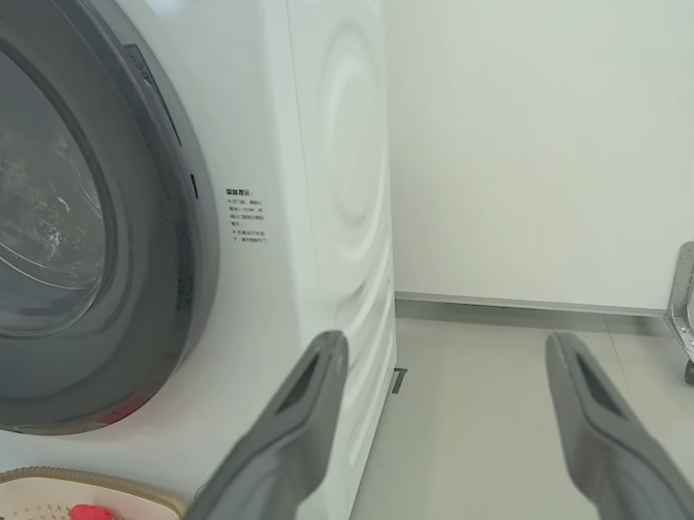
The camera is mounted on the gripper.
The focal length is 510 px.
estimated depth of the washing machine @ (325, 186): 21 in
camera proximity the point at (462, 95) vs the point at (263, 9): the point at (263, 9)
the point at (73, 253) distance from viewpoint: 22 in
